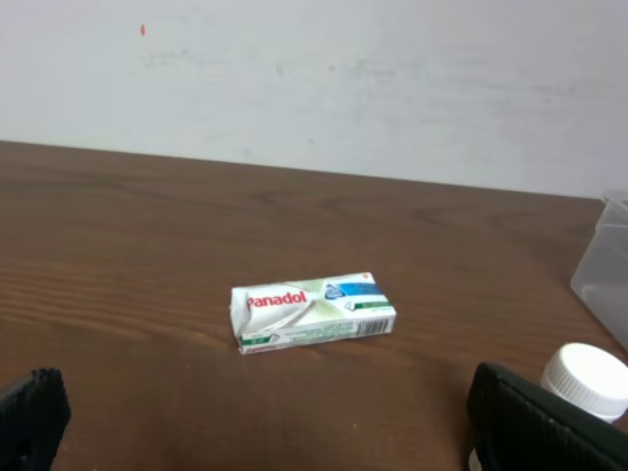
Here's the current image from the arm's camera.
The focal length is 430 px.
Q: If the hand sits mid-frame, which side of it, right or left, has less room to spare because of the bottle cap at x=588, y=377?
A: right
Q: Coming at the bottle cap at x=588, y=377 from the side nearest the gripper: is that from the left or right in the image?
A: left
